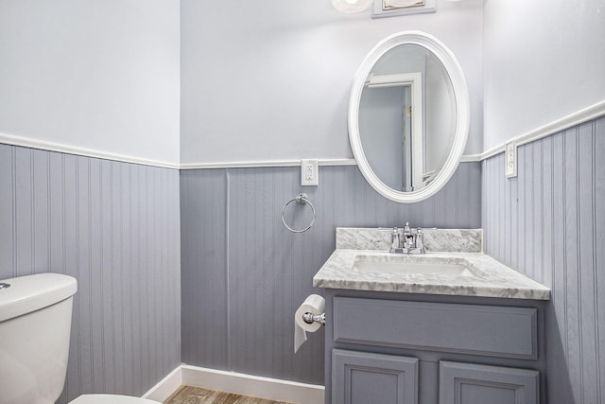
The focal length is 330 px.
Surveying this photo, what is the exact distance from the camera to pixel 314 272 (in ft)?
5.36

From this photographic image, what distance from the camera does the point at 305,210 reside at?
1.64m

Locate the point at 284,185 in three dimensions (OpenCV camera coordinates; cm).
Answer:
(-9, -8, 167)

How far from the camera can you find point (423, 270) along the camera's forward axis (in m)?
1.36

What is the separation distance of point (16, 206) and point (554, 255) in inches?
61.8

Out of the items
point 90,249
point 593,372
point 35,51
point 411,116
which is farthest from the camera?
point 411,116

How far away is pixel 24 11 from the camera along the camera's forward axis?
3.38ft

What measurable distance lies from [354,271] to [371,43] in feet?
3.60

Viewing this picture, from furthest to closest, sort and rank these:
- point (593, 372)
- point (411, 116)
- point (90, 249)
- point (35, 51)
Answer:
point (411, 116) → point (90, 249) → point (35, 51) → point (593, 372)

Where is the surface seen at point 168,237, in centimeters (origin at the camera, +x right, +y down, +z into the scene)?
(-70, 19, 171)

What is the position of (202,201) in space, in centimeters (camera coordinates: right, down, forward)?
(-54, -1, 178)

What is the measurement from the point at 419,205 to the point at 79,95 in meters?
1.46

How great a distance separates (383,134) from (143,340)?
148 centimetres

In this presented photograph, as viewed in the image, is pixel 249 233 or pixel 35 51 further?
pixel 249 233

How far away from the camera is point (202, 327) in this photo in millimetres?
1781

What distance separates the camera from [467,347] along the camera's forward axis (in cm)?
92

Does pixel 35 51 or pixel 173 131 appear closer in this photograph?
pixel 35 51

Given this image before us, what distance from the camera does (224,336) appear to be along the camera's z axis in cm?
175

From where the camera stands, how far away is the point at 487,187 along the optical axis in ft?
4.58

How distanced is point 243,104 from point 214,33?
42cm

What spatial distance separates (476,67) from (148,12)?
1551mm

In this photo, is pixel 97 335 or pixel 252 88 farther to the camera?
pixel 252 88

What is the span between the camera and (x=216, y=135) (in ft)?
5.79
